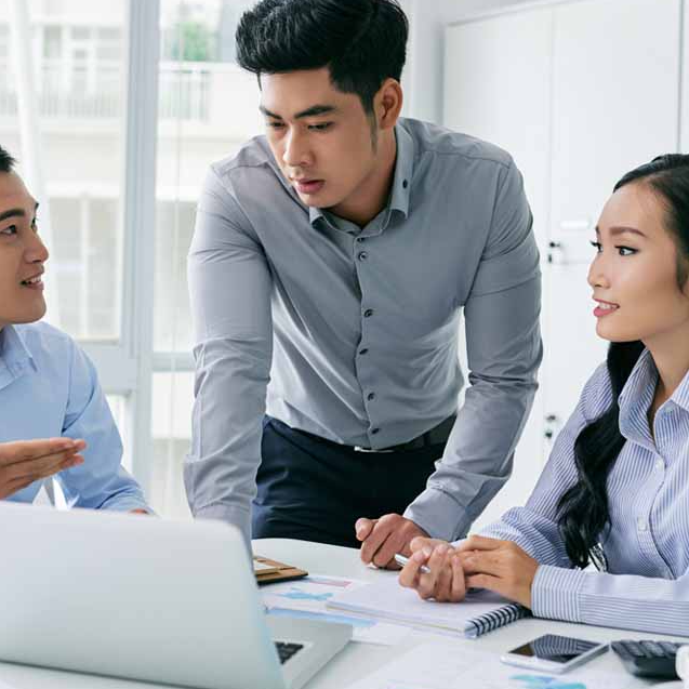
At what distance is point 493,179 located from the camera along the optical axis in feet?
7.31

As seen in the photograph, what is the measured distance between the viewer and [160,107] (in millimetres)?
3784

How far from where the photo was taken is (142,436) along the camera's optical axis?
12.5 feet

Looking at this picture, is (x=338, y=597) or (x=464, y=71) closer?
(x=338, y=597)

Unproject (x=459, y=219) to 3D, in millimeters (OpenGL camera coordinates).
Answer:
(212, 232, -2198)

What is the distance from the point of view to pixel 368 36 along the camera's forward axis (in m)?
2.00

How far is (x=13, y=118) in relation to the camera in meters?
3.58

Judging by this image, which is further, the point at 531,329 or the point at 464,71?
the point at 464,71

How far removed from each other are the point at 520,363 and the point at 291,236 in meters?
0.48

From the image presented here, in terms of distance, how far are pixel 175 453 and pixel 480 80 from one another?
5.48 ft

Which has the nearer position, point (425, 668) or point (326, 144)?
point (425, 668)

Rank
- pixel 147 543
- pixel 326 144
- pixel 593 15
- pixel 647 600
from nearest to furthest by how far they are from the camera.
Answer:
pixel 147 543 → pixel 647 600 → pixel 326 144 → pixel 593 15

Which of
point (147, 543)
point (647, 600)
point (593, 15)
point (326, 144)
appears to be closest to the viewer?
point (147, 543)

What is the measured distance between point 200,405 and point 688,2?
2274 millimetres

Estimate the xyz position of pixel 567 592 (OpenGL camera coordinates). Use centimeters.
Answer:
(27, -30, -143)

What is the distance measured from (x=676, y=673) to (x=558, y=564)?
600mm

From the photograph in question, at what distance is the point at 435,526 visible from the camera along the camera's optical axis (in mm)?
1961

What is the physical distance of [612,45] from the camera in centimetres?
371

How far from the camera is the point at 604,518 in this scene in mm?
1732

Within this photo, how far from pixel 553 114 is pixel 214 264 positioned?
211 cm

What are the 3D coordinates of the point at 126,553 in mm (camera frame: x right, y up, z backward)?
(-193, -184, -1043)

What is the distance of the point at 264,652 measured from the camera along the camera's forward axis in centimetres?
105

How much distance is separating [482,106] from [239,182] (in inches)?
84.8
